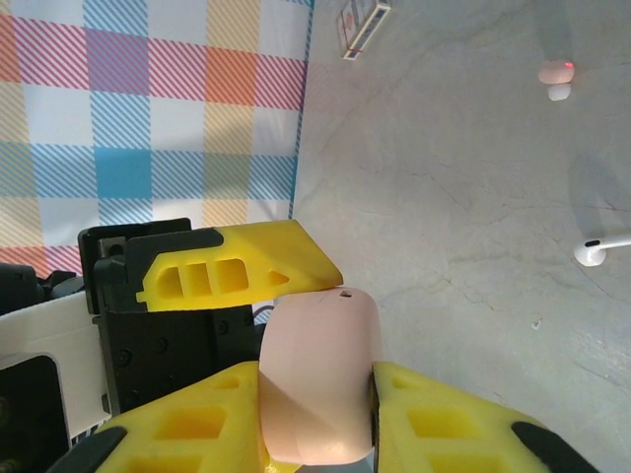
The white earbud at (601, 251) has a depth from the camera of 0.22 meters.
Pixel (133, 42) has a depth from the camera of 0.60 meters.
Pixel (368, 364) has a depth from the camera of 0.09 meters.
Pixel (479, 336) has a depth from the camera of 0.32 meters.
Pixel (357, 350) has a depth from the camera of 0.09 meters.
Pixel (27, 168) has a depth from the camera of 0.61 meters.
